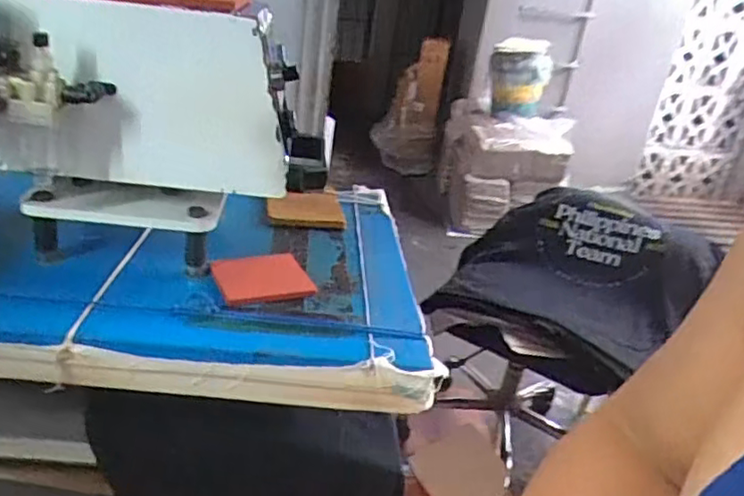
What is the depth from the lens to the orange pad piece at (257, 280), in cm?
61.5
